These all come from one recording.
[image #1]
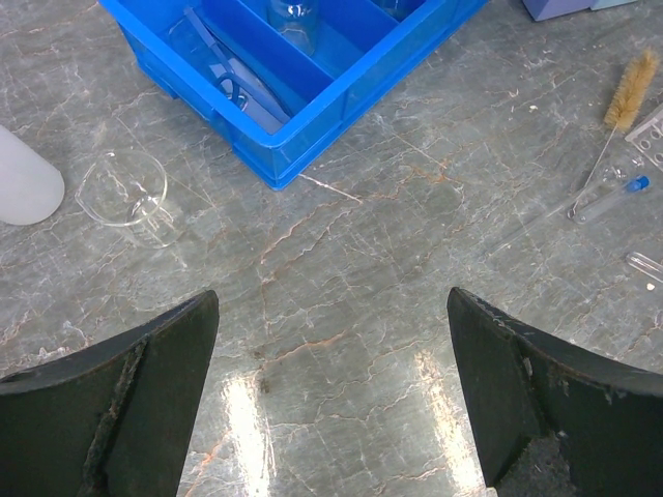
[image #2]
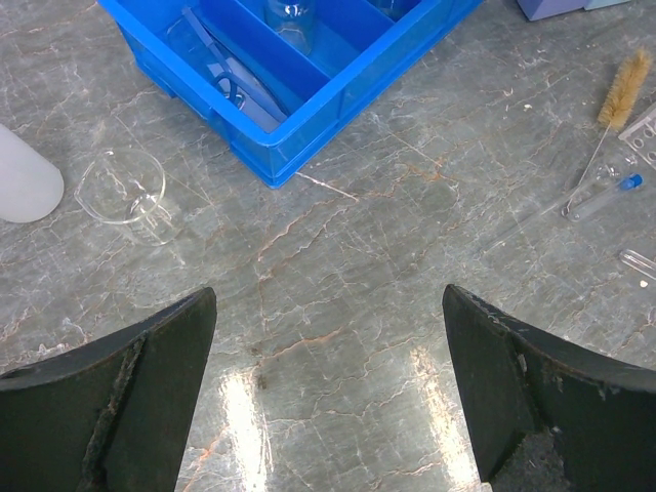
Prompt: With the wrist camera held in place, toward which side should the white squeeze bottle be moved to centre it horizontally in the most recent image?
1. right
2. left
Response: 1

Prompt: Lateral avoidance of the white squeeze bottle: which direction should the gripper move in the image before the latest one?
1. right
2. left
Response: 1

